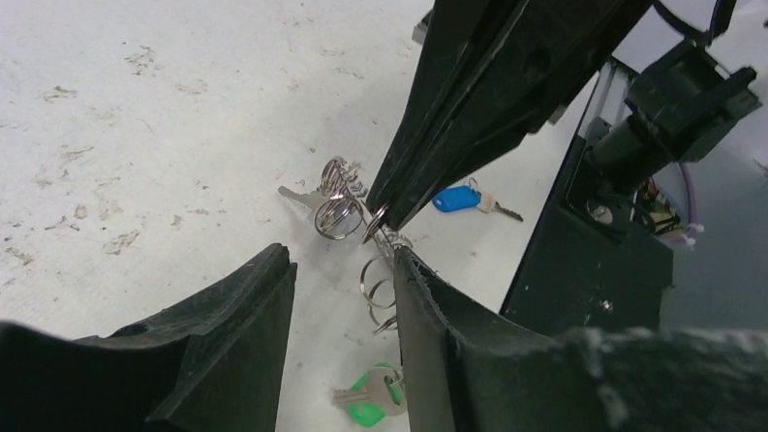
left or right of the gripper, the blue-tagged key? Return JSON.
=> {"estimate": "right"}
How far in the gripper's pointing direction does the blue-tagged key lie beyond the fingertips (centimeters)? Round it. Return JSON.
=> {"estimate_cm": 15}
